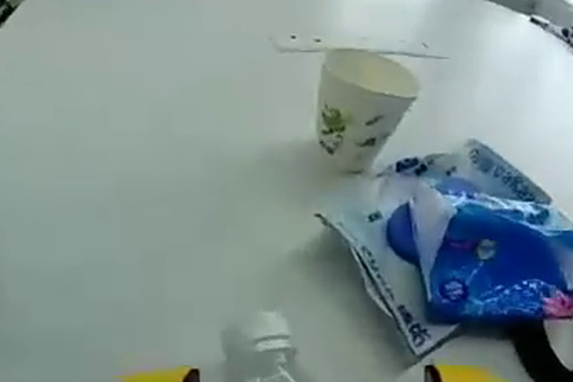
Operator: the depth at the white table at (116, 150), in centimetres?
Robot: I'd say 25.1 centimetres.
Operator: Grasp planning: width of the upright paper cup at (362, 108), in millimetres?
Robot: Just about 61 millimetres.
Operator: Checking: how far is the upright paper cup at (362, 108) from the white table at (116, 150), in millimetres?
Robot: About 192 millimetres apart.
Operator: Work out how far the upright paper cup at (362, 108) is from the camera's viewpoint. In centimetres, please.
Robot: The depth is 22.9 centimetres.
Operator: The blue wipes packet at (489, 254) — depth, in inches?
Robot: I'd say 8.6 inches.
